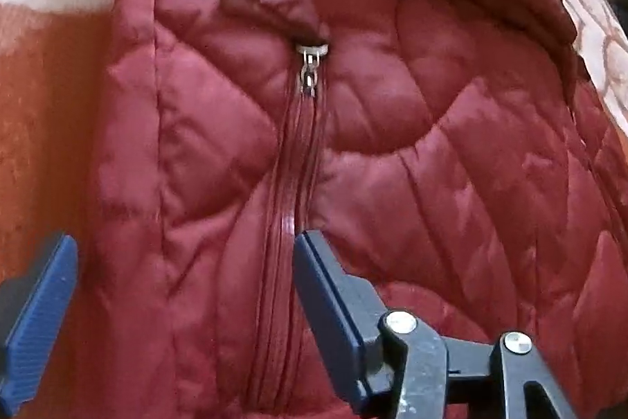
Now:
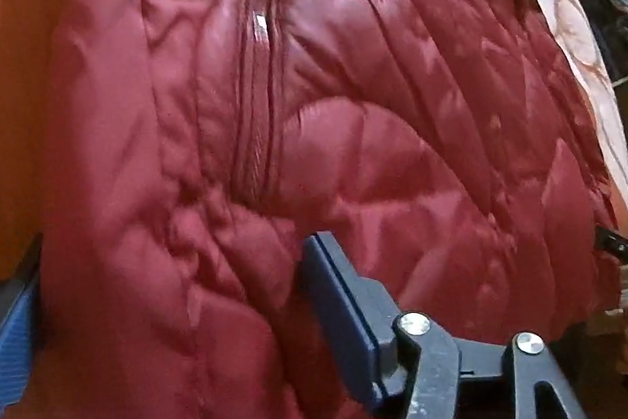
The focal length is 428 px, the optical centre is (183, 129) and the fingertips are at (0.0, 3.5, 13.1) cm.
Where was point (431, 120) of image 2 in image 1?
[459, 282]
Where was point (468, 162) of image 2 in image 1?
[495, 310]
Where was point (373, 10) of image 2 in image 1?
[408, 174]
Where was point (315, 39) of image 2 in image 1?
[344, 230]
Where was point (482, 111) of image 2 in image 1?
[517, 246]
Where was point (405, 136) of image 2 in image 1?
[429, 306]
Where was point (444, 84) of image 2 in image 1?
[478, 234]
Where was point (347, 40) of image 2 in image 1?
[378, 220]
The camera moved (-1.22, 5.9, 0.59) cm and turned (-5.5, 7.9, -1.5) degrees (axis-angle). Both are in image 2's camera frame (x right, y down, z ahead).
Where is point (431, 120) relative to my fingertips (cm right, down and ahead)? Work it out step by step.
Same point in image 1: (459, 282)
Lens distortion: too large to triangulate
Depth by eye: about 16.7 cm
Right of the camera: about 11.0 cm
Down from the camera: about -0.4 cm
From the fingertips = (right, down, depth) - fingertips = (11.0, -0.4, 16.7) - (0.0, 3.5, 13.1) = (11.0, -3.9, 3.6) cm
Would closing now pinch that exact spot? no
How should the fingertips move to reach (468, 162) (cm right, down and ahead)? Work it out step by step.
Same point in image 1: (495, 310)
Lens distortion: too large to triangulate
Depth by eye: about 17.5 cm
Right of the camera: about 13.9 cm
Down from the camera: about 1.6 cm
From the fingertips = (right, down, depth) - fingertips = (13.9, 1.6, 17.5) - (0.0, 3.5, 13.1) = (13.9, -1.9, 4.4) cm
Would closing now pinch that exact spot? no
